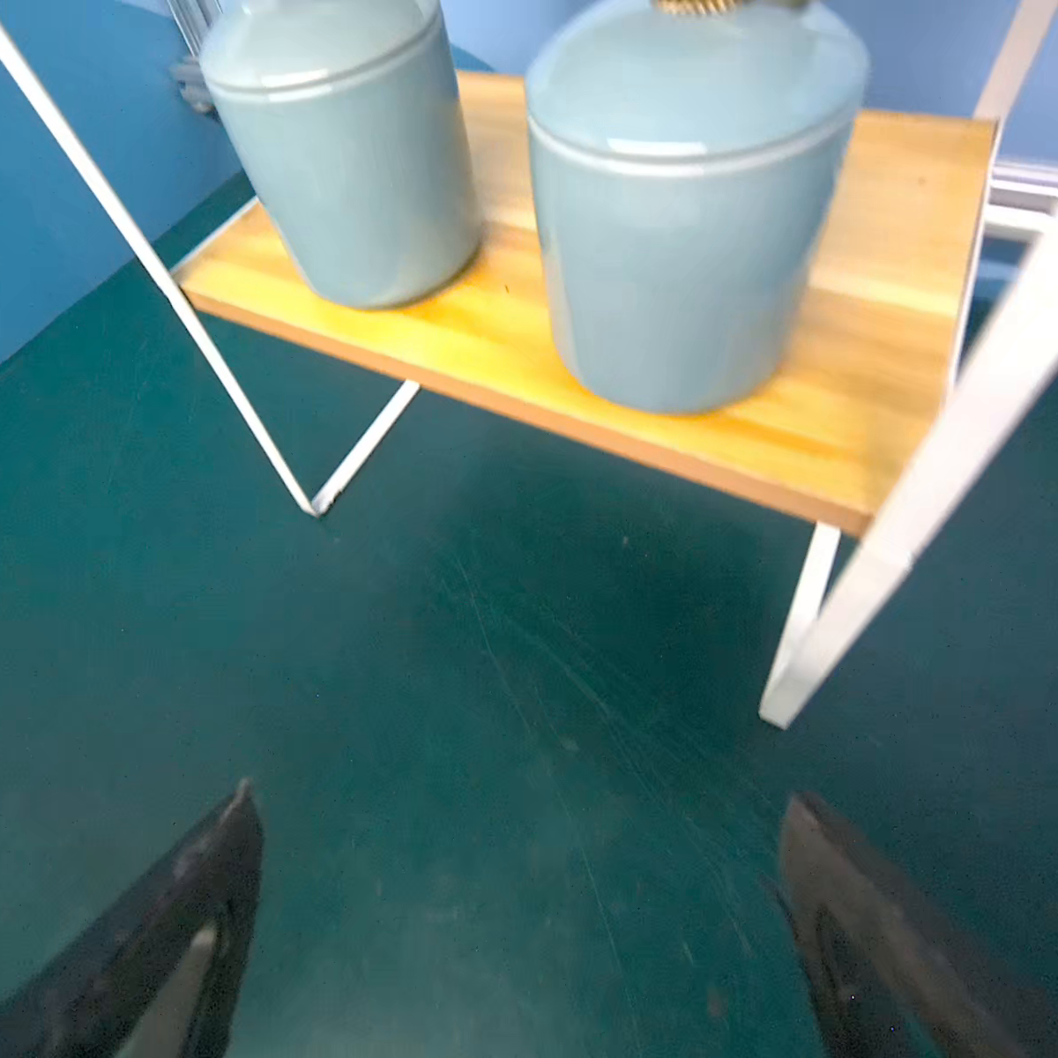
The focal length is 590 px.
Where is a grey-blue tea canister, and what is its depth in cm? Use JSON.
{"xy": [695, 104], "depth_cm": 12.5}
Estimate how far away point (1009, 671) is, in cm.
28.0
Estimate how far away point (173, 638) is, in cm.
35.0
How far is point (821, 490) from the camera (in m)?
0.162
